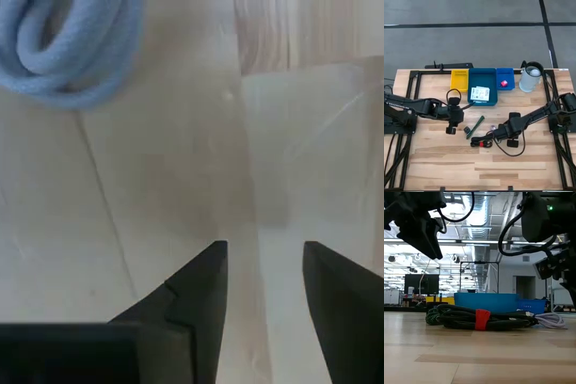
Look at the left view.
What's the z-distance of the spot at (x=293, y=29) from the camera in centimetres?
The scene depth at the spot at (x=293, y=29) is 9.0 centimetres.
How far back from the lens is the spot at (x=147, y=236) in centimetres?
The distance from the camera to the spot at (x=147, y=236) is 10.9 centimetres.
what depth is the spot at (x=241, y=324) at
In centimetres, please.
The spot at (x=241, y=324) is at a depth of 12.8 centimetres.
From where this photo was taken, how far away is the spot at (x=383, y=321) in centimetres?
The picture puts the spot at (x=383, y=321) at a depth of 5.7 centimetres.
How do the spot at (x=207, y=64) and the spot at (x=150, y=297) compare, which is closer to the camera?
Comparing the spot at (x=207, y=64) and the spot at (x=150, y=297), the smaller distance from the camera belongs to the spot at (x=150, y=297).
